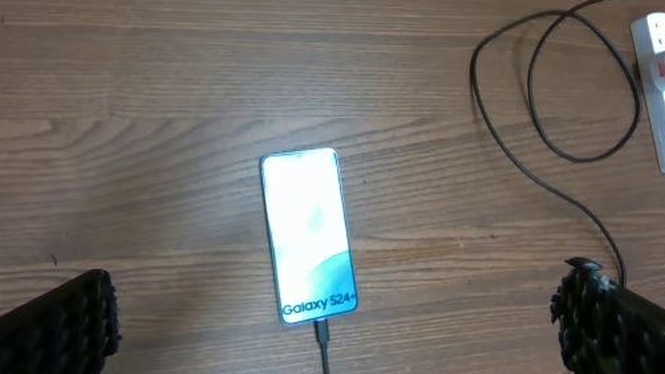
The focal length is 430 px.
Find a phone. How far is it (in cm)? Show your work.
Pixel: (301, 179)
Edges: (296, 151), (320, 318)
Apparent size = √((320 - 296)² + (318 - 151)²) = 169 px
True size ≈ 15.8 cm
Distance from the camera = focal length × true size / apparent size = 430 × 15.8 / 169 = 40.2 cm
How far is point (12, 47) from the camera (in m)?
0.379
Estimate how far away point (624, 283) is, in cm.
50.1
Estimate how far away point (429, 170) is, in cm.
46.2
